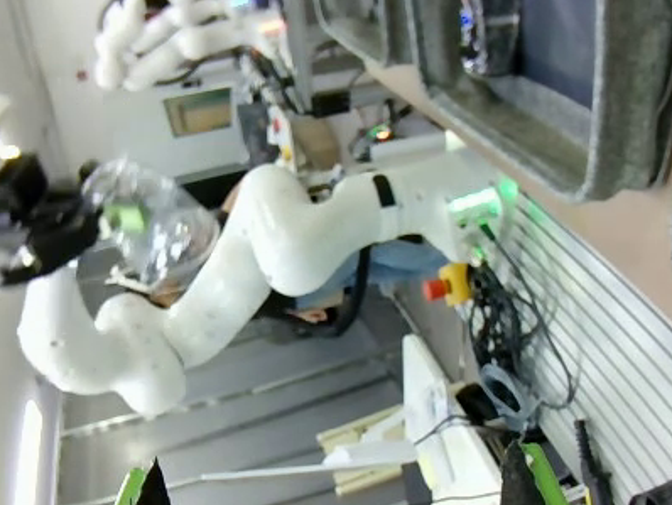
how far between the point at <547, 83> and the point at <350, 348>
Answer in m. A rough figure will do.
around 4.2 m
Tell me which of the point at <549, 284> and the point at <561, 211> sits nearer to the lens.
the point at <561, 211>
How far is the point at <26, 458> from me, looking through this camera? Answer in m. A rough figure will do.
around 3.2 m
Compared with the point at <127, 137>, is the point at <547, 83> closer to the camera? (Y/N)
Y
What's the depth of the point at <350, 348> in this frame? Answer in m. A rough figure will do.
around 4.6 m
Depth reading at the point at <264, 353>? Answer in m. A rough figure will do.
around 4.6 m
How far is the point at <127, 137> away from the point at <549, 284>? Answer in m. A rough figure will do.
around 5.9 m
